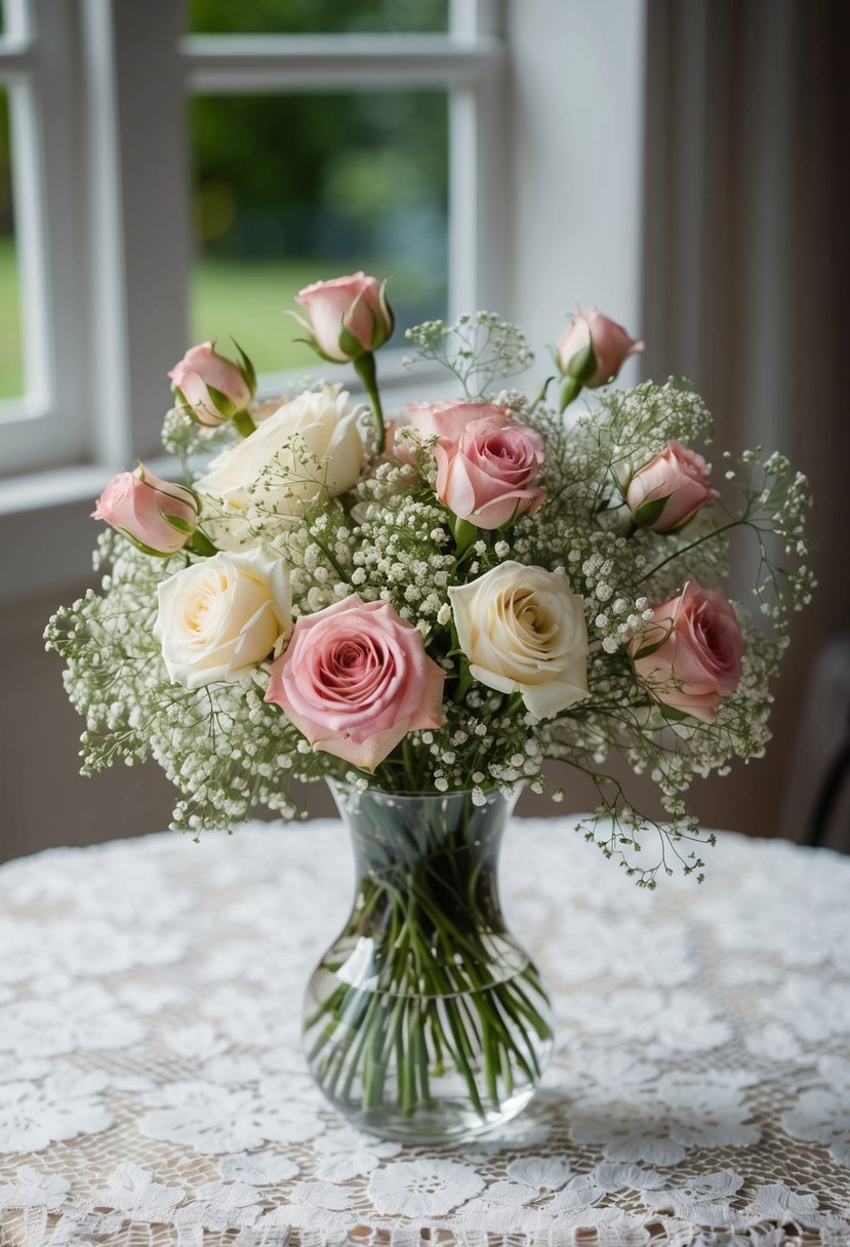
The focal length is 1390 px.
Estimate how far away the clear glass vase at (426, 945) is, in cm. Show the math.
Edges: (430, 796), (432, 1146)
Physical size ≈ 24.0 cm
Apparent size = sqrt((432 - 430)^2 + (1146 - 796)^2) = 350 px
Distance = focal length * physical size / apparent size = 1390 * 24.0 / 350 = 95.3 cm
